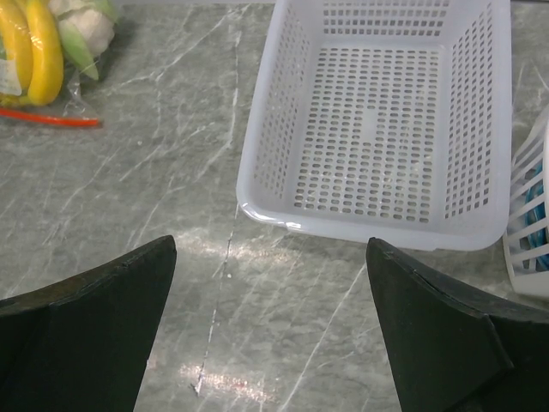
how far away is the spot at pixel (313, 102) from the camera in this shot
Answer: The camera is 490 mm from the spot at pixel (313, 102).
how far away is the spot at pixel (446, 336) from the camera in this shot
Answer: The camera is 78 mm from the spot at pixel (446, 336).
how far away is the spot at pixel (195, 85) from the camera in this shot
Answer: The camera is 538 mm from the spot at pixel (195, 85).
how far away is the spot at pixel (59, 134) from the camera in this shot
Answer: The camera is 556 mm from the spot at pixel (59, 134).
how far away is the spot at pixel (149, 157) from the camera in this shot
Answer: The camera is 514 mm from the spot at pixel (149, 157).
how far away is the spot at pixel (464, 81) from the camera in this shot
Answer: The camera is 415 mm from the spot at pixel (464, 81).
